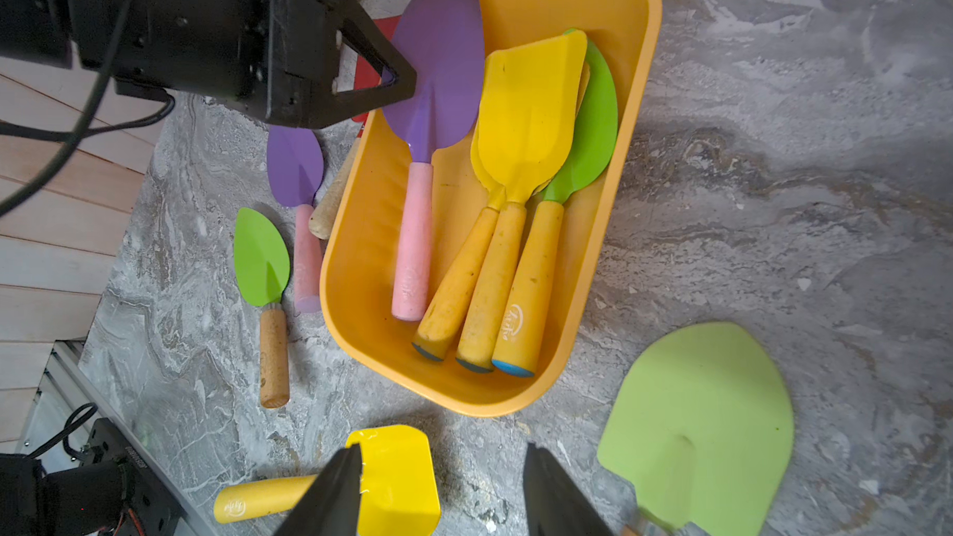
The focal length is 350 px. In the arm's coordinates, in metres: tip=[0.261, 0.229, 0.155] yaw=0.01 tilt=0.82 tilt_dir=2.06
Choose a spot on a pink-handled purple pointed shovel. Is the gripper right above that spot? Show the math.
Pink-handled purple pointed shovel: at (439, 31)
Where the gripper would land: (550, 407)
Offset right in the image ~ -0.040 m
Offset up in the image ~ 0.215 m
Image right, in the arm's axes = (cos(yaw), sin(yaw)) = (cos(0.01), sin(0.01)) = (1.000, 0.010)
Image up, in the arm's axes = (-sin(yaw), cos(yaw)) = (-0.010, 1.000)
Move = offset right * image right + offset up * image up = -0.040 * (1.000, 0.010) + 0.215 * (-0.010, 1.000) = (-0.042, 0.215) m
Goal = tip + move = (0.261, 0.229) + (-0.042, 0.215) = (0.219, 0.444) m
Distance to move = sqrt((-0.042)**2 + 0.215**2) = 0.219 m
Lined up (within 0.02 m)? 0.219 >= 0.02, so no
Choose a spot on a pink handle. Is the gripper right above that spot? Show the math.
Pink handle: at (411, 287)
Where the gripper would land: (550, 407)
Offset right in the image ~ -0.081 m
Offset up in the image ~ 0.072 m
Image right, in the arm's axes = (cos(yaw), sin(yaw)) = (cos(0.01), sin(0.01)) = (1.000, 0.010)
Image up, in the arm's axes = (-sin(yaw), cos(yaw)) = (-0.010, 1.000)
Move = offset right * image right + offset up * image up = -0.081 * (1.000, 0.010) + 0.072 * (-0.010, 1.000) = (-0.082, 0.071) m
Goal = tip + move = (0.261, 0.229) + (-0.082, 0.071) = (0.179, 0.300) m
Distance to move = sqrt((-0.082)**2 + 0.071**2) = 0.108 m
Lined up (within 0.02 m)? 0.108 >= 0.02, so no
